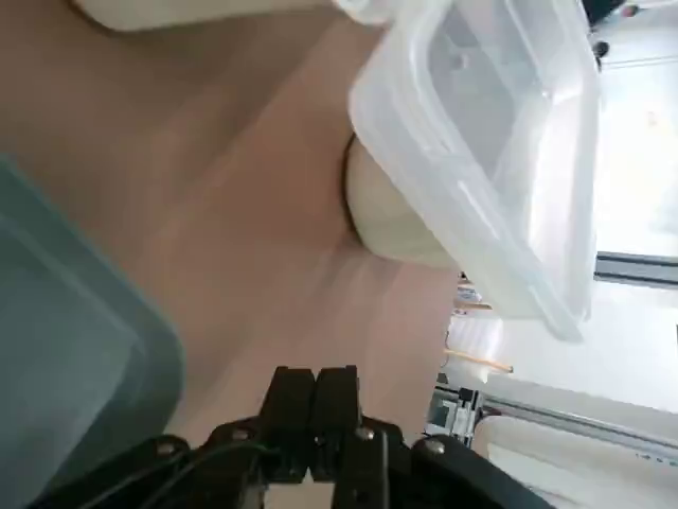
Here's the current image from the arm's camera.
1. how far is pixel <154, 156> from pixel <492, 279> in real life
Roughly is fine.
152 mm.
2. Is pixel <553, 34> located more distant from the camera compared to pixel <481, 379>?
Nope.
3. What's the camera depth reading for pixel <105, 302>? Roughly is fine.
157 mm.
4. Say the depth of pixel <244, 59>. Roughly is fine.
220 mm.
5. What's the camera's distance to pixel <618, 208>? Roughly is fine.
4062 mm.
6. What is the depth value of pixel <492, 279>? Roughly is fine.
157 mm.
